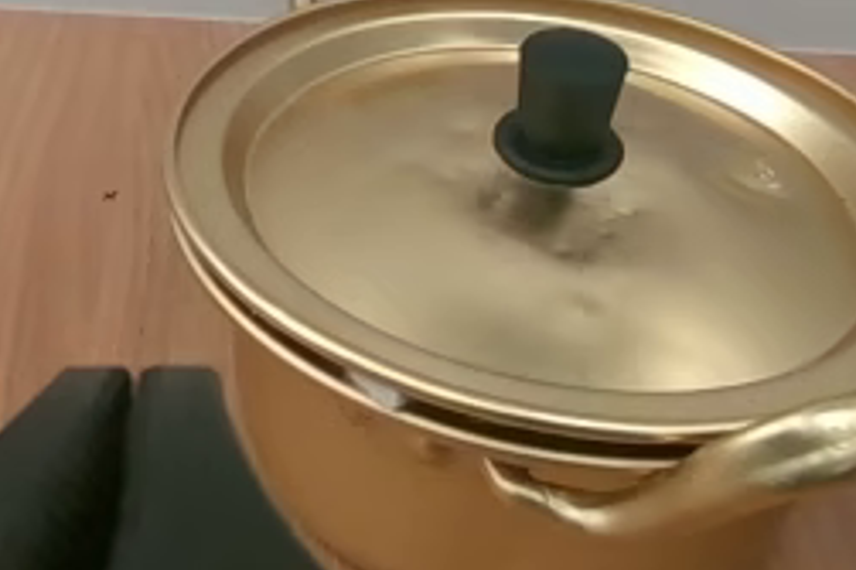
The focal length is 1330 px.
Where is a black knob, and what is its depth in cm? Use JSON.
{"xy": [554, 134], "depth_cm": 27.9}
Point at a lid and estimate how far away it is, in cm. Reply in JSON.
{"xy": [410, 175], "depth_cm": 28.5}
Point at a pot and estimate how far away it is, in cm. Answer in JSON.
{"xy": [584, 285], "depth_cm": 25.5}
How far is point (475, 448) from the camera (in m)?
0.225
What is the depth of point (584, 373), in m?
0.235
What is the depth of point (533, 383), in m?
0.228
